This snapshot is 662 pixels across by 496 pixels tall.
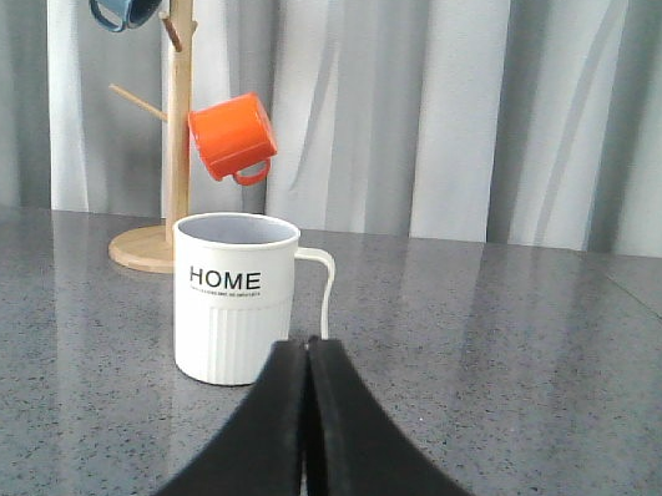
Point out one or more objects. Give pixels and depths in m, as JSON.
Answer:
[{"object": "cup", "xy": [235, 297], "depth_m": 0.375}]

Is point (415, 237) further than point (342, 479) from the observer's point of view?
Yes

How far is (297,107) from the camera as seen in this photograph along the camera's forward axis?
725 millimetres

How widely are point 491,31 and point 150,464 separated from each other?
22.88 inches

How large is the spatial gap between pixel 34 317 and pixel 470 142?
20.07 inches

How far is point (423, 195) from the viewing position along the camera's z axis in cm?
76.7

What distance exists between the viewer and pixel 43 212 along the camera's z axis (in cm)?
74.7

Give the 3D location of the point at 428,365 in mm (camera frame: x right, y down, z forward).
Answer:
(70, 85, 452)

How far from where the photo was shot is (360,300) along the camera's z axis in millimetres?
563

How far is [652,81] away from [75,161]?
0.70 m

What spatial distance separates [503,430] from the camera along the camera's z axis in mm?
382

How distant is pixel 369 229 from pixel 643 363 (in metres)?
0.37

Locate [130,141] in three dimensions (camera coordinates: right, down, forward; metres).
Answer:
(-0.255, -0.135, 0.768)

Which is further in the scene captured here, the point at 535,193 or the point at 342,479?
the point at 535,193

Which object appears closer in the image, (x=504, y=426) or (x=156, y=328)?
(x=504, y=426)

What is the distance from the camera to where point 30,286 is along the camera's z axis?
1.724 ft

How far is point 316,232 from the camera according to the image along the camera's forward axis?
76.2 centimetres

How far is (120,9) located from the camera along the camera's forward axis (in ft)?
1.82
